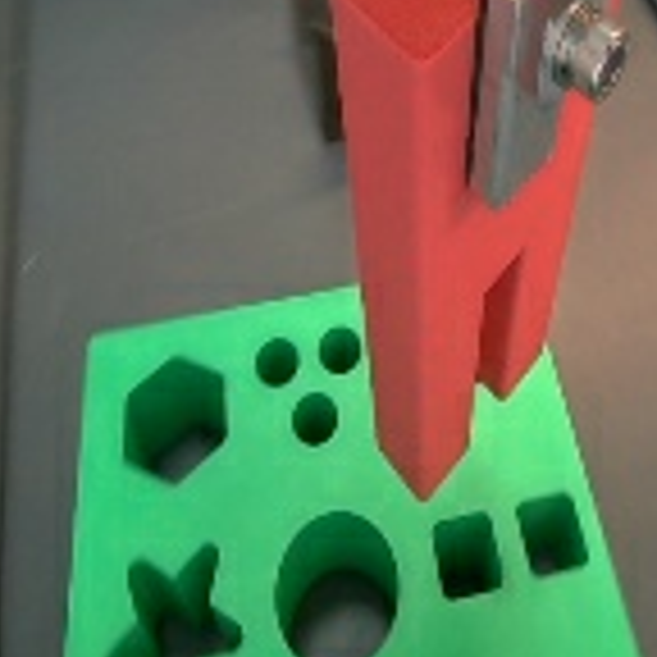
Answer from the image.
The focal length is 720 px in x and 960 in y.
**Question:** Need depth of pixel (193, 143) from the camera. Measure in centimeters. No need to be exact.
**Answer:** 51cm

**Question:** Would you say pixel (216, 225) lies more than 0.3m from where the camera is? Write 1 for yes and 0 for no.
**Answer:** 1

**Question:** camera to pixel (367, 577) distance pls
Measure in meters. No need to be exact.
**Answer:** 0.36m

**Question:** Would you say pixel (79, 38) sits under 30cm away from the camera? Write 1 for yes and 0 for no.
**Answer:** 0

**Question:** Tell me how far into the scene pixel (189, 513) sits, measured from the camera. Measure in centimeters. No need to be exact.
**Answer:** 33cm

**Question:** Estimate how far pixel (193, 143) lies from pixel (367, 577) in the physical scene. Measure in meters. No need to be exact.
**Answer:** 0.27m

